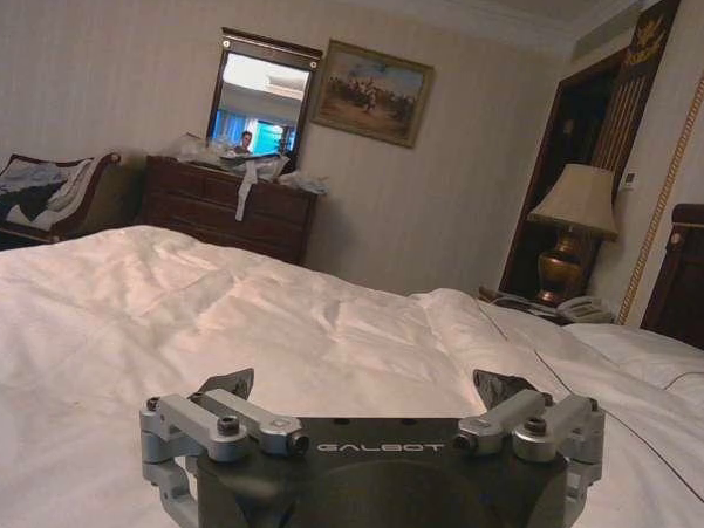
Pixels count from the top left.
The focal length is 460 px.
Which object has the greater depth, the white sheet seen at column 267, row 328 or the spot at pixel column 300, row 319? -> the spot at pixel column 300, row 319
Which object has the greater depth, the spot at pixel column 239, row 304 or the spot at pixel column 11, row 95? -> the spot at pixel column 11, row 95
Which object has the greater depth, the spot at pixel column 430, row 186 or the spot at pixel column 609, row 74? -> the spot at pixel column 430, row 186
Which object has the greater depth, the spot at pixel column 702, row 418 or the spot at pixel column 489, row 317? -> the spot at pixel column 489, row 317
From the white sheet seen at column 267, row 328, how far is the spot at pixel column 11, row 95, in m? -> 3.8 m
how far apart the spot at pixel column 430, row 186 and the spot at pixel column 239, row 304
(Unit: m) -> 2.8 m
